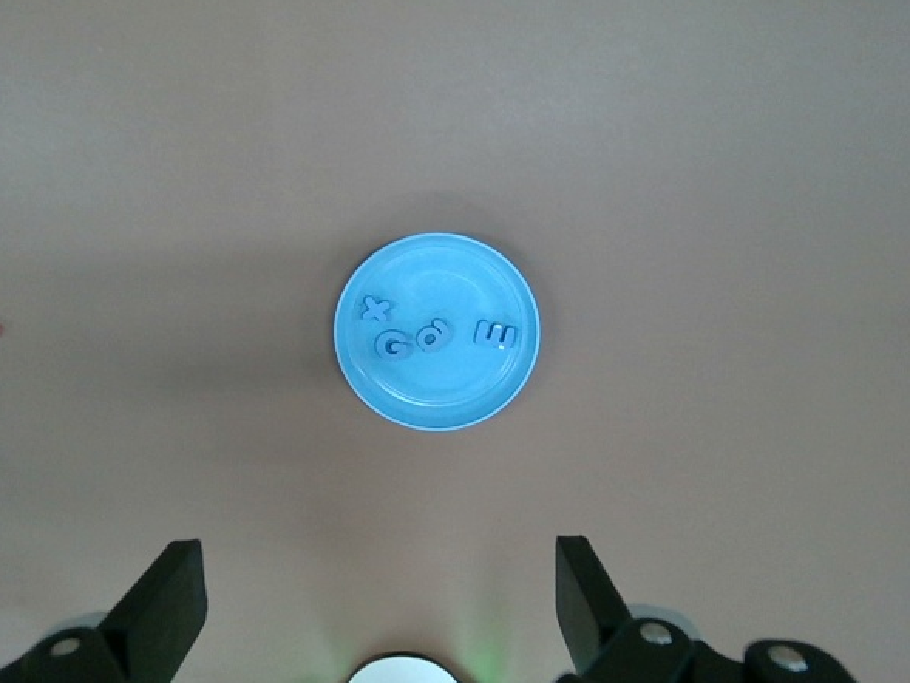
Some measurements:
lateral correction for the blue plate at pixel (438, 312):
right
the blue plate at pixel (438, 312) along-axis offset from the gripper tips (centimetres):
42.9
